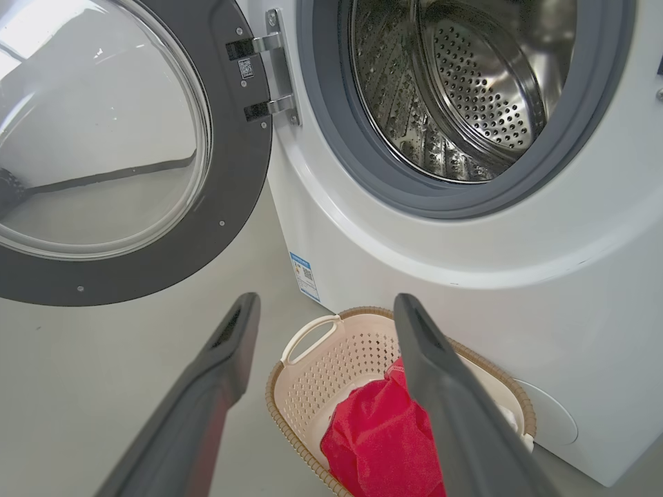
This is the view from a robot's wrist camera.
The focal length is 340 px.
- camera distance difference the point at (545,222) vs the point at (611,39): 0.094 m
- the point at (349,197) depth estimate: 0.500 m
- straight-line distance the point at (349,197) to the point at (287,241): 0.236 m
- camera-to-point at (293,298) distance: 0.794 m
